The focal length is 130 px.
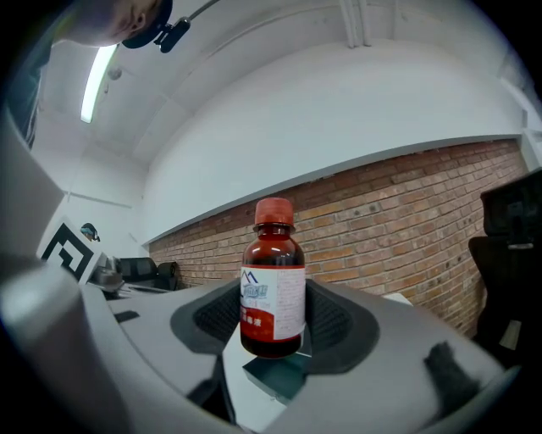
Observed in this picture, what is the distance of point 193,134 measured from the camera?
4.054ft

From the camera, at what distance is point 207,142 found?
3.404 feet

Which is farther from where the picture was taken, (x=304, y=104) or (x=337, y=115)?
(x=304, y=104)

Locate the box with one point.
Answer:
(275, 373)

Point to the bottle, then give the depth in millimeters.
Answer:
(273, 279), 75 millimeters

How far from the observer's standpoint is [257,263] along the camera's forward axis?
0.080 metres

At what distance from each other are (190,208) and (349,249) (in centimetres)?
117.9

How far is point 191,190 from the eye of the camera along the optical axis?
1004 millimetres

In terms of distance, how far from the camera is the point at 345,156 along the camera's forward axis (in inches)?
20.57

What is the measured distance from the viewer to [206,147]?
3.367 ft

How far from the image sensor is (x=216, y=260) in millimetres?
947

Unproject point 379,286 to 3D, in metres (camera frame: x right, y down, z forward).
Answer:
(0.528, 0.342, 0.482)

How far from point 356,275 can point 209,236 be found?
1.076 meters

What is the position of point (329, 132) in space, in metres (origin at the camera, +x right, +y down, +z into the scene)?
(0.297, -0.447, 0.571)

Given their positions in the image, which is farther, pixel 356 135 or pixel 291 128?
pixel 291 128

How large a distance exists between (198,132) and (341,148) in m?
1.485

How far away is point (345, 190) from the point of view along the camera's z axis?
630 millimetres

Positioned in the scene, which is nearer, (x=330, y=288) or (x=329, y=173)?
(x=330, y=288)

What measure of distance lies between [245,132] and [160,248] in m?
1.916
